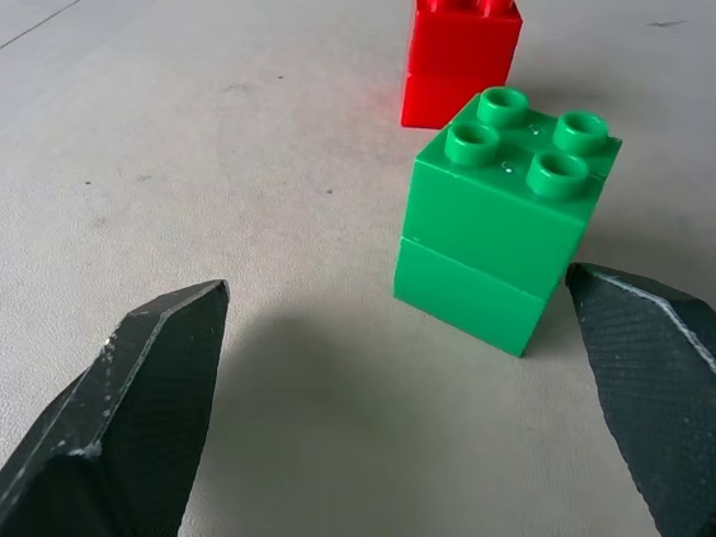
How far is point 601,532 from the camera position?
8.2 centimetres

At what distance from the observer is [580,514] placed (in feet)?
0.278

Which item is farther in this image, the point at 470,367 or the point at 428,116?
the point at 428,116

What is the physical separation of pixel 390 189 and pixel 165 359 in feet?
0.293

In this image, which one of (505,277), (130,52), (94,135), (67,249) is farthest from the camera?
(130,52)

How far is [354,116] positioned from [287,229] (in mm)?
60

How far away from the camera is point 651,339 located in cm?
7.5

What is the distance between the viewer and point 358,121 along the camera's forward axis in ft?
0.553

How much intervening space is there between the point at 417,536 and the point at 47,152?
149 millimetres

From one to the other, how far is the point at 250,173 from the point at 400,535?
10.4cm

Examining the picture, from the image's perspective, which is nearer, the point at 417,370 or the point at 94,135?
the point at 417,370

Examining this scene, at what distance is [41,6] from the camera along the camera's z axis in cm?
23.4

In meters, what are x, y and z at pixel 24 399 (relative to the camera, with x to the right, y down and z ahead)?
(-0.065, 0.025, 0.095)

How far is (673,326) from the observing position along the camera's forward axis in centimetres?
7.0

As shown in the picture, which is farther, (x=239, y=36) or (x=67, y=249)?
(x=239, y=36)

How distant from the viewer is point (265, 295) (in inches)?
4.56

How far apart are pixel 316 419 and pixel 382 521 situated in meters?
0.022

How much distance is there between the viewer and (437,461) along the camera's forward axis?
91 mm

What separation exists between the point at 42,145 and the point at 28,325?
0.075m

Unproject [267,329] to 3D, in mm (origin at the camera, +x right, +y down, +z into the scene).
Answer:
(-20, 13, 109)

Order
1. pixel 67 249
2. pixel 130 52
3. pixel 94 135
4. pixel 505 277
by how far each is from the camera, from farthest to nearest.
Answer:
pixel 130 52, pixel 94 135, pixel 67 249, pixel 505 277

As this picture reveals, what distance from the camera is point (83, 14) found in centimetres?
22.7

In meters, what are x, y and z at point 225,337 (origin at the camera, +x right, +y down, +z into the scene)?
(-0.028, 0.015, 0.107)
